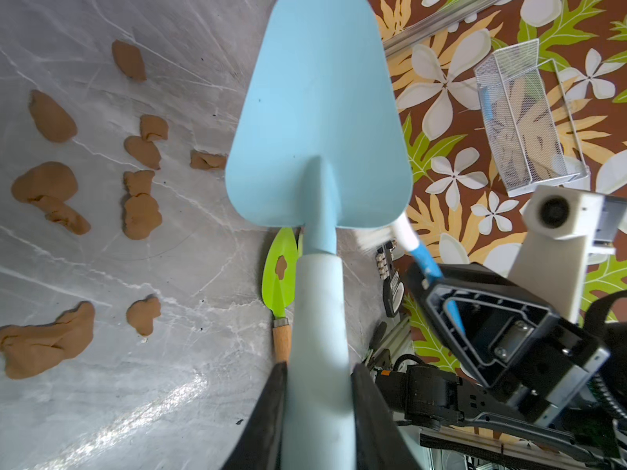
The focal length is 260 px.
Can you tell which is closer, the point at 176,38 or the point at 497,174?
the point at 176,38

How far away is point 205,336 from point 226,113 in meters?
0.227

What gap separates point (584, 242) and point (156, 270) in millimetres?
312

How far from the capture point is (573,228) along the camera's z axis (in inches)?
6.53

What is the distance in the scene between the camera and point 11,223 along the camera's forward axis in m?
0.160

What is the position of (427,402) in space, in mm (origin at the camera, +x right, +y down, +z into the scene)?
(181, 248, 416)

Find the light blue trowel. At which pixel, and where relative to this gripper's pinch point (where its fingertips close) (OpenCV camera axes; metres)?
[318, 122], offset (0.001, -0.095, 0.016)

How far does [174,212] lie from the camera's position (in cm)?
24.2

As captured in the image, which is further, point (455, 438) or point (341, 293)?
point (455, 438)

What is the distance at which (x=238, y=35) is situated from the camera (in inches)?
13.27

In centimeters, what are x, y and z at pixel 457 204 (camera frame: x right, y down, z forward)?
(38.2, -7.6, 68.9)

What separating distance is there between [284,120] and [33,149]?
0.578 feet

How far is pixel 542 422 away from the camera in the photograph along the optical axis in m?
0.161

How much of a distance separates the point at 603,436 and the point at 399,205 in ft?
0.931

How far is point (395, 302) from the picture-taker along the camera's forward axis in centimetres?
66.3

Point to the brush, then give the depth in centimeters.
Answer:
[411, 241], 14.6 centimeters

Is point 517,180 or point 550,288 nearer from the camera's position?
point 550,288

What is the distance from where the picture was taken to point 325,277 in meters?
0.093

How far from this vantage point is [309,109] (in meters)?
0.112
